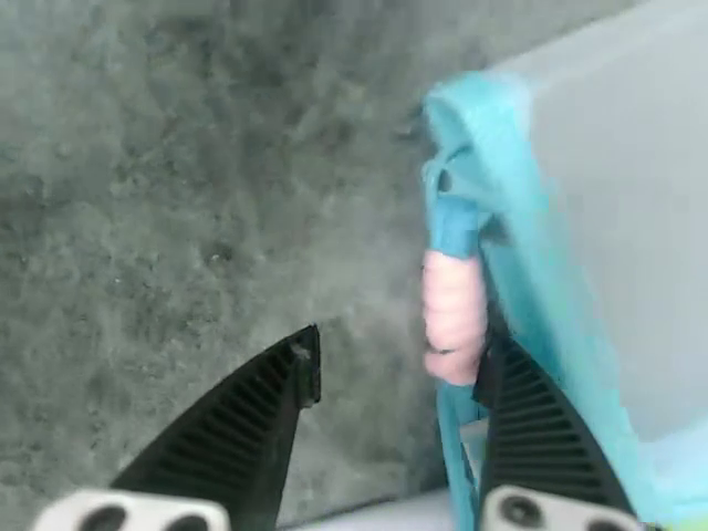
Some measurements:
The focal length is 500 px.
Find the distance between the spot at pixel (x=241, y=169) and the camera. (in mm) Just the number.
122

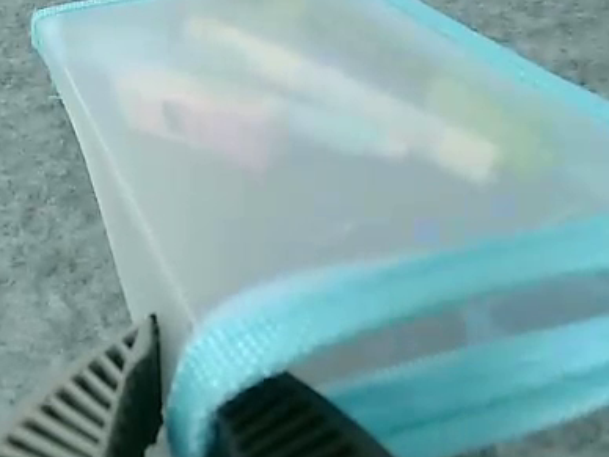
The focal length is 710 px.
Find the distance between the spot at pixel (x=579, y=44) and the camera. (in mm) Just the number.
266

